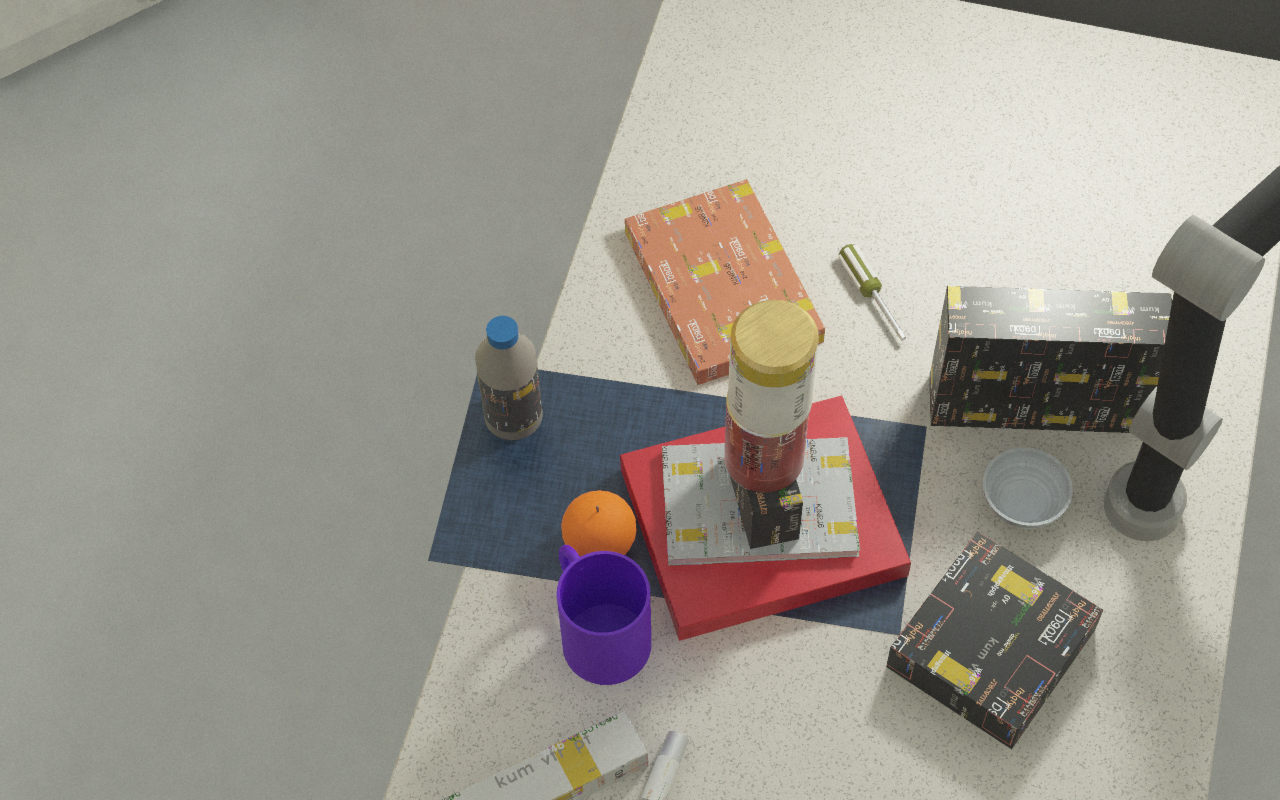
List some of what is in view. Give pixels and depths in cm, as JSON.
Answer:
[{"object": "screwdriver", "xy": [866, 281], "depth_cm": 214.7}, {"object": "bowl", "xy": [1027, 487], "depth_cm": 203.9}]

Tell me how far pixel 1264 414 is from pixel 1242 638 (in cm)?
34.7

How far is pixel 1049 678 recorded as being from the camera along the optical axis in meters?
1.89

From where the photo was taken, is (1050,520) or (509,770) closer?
(509,770)

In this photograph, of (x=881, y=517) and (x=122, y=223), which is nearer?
(x=881, y=517)

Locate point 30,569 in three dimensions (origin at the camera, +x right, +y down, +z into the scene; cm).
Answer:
(-81.4, 22.6, 276.6)

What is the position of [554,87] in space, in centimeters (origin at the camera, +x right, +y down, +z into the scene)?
(-13.1, -48.0, 318.1)

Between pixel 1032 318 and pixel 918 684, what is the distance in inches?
14.17

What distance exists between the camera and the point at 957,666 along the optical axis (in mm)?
1895

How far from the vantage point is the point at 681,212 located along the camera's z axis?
86.23 inches

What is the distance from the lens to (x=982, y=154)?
2.26 m

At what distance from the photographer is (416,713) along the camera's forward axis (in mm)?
1930

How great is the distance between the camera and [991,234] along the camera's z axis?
220.2 centimetres

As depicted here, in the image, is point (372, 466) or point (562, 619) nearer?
point (562, 619)

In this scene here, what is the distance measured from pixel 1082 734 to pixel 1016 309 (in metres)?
0.40

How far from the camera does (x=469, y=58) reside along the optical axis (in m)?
3.21

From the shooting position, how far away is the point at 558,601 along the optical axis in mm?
1866

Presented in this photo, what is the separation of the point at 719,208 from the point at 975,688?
0.60 meters
